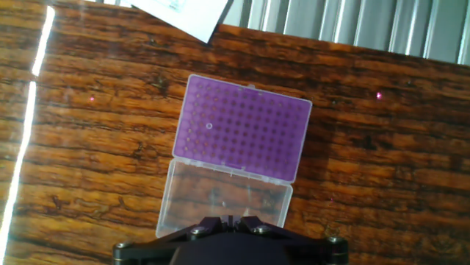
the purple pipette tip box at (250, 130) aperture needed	8.0 centimetres
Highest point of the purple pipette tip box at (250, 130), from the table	4.6 centimetres
